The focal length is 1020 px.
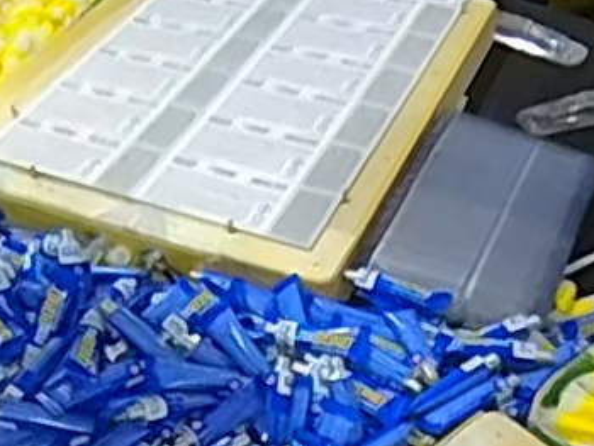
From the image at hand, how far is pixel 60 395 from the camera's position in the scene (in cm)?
48.0

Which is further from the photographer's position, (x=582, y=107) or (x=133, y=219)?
(x=582, y=107)

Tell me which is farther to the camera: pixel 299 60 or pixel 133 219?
pixel 299 60

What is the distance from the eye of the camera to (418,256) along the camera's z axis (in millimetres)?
582

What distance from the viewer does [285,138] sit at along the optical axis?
0.665 metres

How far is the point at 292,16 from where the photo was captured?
2.594 ft

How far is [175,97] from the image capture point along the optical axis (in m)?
0.708

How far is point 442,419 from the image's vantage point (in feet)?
1.657

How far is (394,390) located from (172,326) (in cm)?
11.9

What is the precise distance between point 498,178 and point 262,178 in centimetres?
14.6

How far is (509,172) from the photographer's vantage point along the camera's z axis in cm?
64.0

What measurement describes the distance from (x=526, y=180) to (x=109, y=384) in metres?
0.298

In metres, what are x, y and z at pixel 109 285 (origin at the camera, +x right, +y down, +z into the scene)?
(-0.104, 0.035, 0.564)

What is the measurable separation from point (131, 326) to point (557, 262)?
0.805 feet

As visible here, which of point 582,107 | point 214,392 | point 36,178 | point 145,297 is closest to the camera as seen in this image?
point 214,392

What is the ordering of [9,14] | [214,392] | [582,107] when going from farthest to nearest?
[9,14] > [582,107] > [214,392]

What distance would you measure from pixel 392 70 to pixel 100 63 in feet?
0.704

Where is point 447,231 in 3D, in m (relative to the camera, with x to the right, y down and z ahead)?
(0.087, 0.005, 0.596)

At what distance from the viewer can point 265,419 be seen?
507mm

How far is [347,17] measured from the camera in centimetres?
78.6

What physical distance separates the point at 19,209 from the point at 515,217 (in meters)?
0.304

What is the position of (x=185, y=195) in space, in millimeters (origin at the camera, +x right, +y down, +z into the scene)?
(-68, -17, 625)

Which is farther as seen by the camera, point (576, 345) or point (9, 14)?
point (9, 14)
